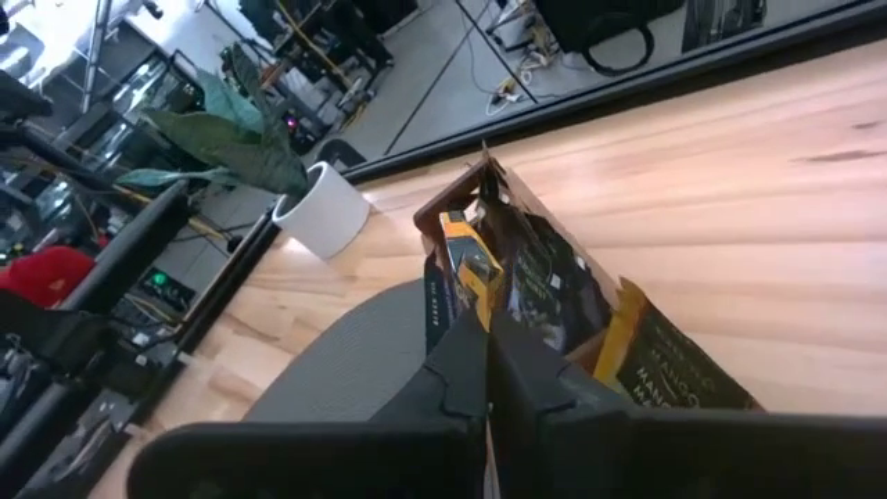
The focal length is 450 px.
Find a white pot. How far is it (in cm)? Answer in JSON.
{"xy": [325, 221], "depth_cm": 50.7}
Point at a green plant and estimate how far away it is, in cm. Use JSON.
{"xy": [236, 137], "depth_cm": 44.1}
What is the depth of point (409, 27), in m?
5.59
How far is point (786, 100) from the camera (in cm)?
25.1
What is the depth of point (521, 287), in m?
0.22
